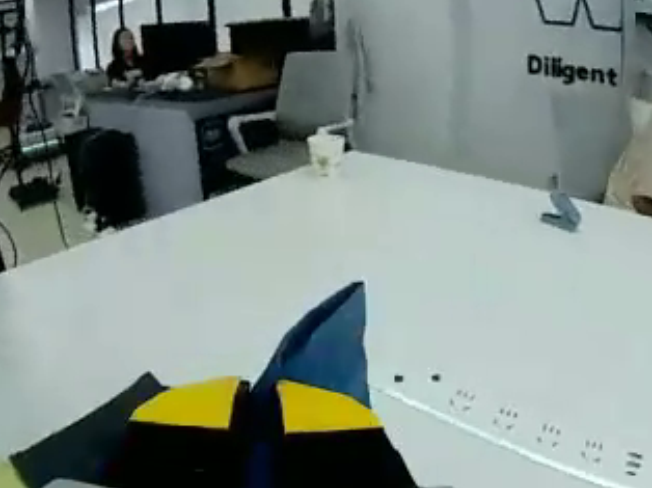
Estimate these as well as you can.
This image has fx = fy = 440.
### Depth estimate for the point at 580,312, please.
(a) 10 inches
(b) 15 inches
(b) 15 inches

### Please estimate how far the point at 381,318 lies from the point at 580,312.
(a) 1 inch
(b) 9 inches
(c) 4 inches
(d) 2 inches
(b) 9 inches

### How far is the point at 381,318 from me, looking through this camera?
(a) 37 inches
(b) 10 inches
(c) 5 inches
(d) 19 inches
(d) 19 inches

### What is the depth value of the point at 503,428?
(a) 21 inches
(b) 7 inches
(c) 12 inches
(c) 12 inches

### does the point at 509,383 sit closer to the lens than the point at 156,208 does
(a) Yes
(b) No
(a) Yes

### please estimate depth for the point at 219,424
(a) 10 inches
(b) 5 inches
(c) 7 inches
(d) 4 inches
(d) 4 inches

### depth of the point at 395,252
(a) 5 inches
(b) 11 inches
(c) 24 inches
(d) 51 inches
(c) 24 inches

